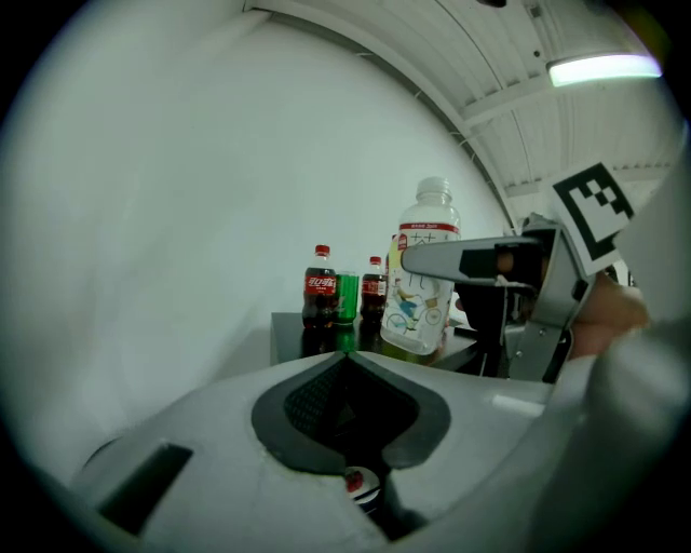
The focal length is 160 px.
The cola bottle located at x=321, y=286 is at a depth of 0.30 meters.
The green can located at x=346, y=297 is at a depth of 0.35 meters.
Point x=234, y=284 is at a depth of 0.41 meters.
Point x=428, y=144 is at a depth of 0.96 meters.
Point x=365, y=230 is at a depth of 0.64 meters.
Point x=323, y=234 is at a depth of 0.55 meters.
